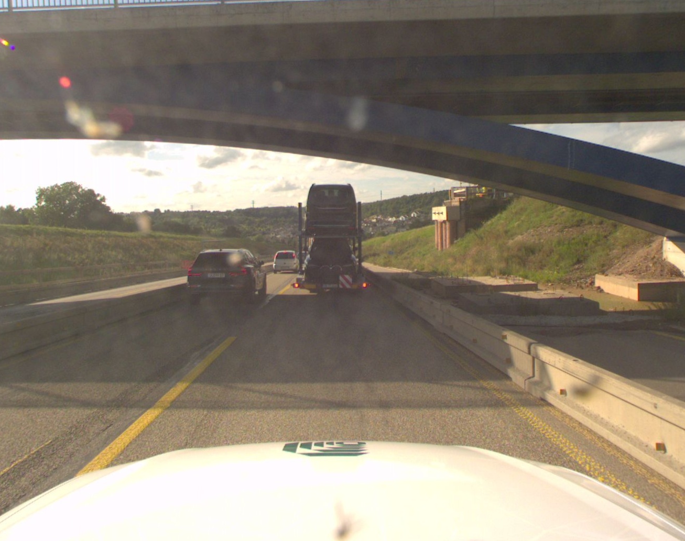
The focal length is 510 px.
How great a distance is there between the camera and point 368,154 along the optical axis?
19.2m

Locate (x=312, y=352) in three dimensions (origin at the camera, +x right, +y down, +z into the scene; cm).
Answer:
(-47, 119, 759)

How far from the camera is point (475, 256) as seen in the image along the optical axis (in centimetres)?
2890

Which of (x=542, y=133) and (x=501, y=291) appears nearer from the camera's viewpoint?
(x=542, y=133)

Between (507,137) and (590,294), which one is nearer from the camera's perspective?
(507,137)

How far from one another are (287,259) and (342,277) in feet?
59.1

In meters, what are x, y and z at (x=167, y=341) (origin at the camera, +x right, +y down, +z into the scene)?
(-3.02, 1.20, 8.64)

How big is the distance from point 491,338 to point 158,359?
15.2 ft

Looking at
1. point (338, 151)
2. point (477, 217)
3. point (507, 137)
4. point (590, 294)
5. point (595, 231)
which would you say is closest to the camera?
point (507, 137)

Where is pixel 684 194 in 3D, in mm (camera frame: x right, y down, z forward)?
(9519, -2132, 14653)

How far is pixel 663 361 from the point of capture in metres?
6.87

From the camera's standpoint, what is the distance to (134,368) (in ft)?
21.6

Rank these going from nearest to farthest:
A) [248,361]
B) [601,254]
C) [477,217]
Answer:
[248,361] < [601,254] < [477,217]

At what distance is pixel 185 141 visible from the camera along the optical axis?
66.5 ft

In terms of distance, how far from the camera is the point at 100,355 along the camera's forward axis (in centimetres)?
745

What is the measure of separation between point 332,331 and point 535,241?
23.3 m

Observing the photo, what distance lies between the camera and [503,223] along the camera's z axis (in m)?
35.3

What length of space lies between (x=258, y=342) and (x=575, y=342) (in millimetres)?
5080

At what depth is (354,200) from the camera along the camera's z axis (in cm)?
1742

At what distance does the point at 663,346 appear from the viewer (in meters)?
7.81

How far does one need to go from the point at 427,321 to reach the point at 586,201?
40.5ft

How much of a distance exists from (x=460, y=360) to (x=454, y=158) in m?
13.7

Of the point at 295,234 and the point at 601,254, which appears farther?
the point at 601,254
